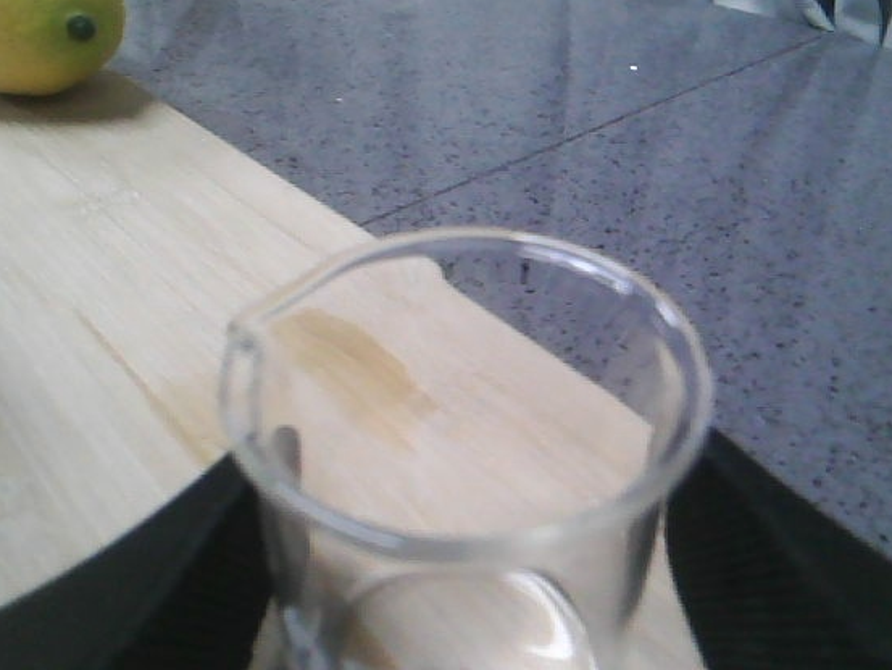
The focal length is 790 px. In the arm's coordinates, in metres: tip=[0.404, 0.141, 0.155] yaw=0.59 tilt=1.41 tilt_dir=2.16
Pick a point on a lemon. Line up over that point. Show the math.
Lemon: at (45, 4)
Going straight down, the gripper lands at: (493, 572)
Offset right in the picture ≈ -0.138 m
Offset up in the picture ≈ 0.173 m
Picture right, in the arm's axes = (cos(yaw), sin(yaw)) = (cos(0.59), sin(0.59)) = (0.831, 0.556)
Picture up, in the arm's axes = (-sin(yaw), cos(yaw)) = (-0.556, 0.831)
Move = offset right × picture right + offset up × picture up = -0.138 × (0.831, 0.556) + 0.173 × (-0.556, 0.831) = (-0.211, 0.067) m
Target = tip + move = (0.404, 0.141) + (-0.211, 0.067) = (0.193, 0.208) m
Distance to move = √((-0.211)² + 0.067²) = 0.221 m
Lined up before moving (within 0.02 m)? 0.221 ≥ 0.02, so no
